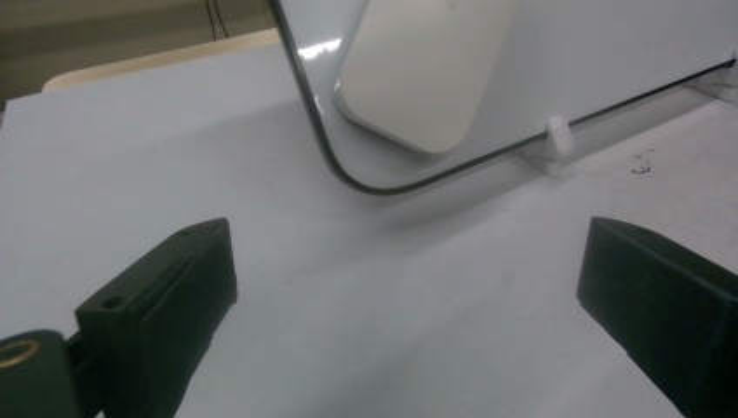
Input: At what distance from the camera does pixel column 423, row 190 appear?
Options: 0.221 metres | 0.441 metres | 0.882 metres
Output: 0.221 metres
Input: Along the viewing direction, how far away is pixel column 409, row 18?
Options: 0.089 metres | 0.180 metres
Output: 0.180 metres
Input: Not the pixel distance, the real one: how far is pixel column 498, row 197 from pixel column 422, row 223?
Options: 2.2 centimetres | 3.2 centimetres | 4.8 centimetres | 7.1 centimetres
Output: 4.8 centimetres
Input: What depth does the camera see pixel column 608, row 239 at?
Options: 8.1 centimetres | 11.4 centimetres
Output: 8.1 centimetres
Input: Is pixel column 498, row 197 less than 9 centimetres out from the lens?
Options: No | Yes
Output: No
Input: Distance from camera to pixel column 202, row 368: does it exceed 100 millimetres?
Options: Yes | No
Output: Yes
